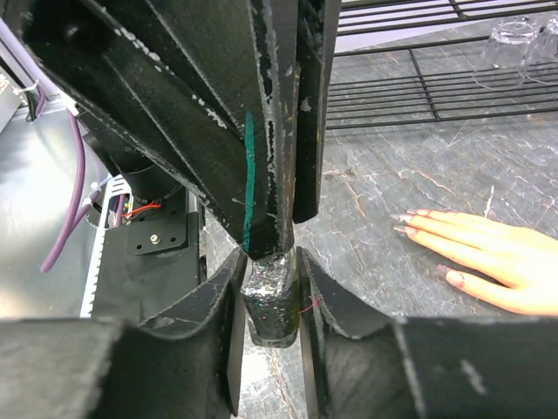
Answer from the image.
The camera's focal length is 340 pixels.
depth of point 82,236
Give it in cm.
42.2
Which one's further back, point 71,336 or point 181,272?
point 181,272
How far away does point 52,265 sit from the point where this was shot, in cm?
38.3
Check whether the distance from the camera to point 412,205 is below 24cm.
no
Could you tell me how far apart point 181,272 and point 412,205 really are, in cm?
26.5
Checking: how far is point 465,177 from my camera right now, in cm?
39.3
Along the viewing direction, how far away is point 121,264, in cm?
38.4
